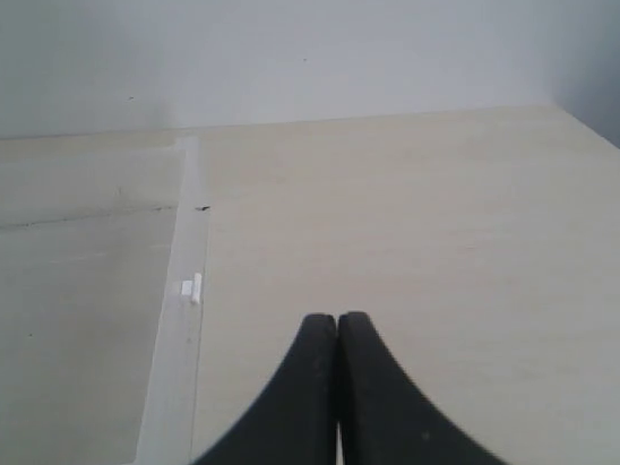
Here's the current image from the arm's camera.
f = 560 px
**Please tell me the depth of the spot at pixel (301, 51) as seen from the camera. Report lengths in cm. Round it. Say it as you would aloud.**
Sixty-three centimetres

**Depth estimate for the spot at pixel (334, 296), please. Report lengths in cm. Round it. Say it as you would aloud.**
Forty-one centimetres

**What is the true 3D distance from the spot at pixel (334, 296) to the spot at pixel (308, 430)? Report lengths in cm. Round it. Say it as you would aloud.**
Thirty-four centimetres

**What depth does the camera see the spot at pixel (308, 430) at? Report lengths in cm. Round it. Say it as you would aloud.**
Eight centimetres

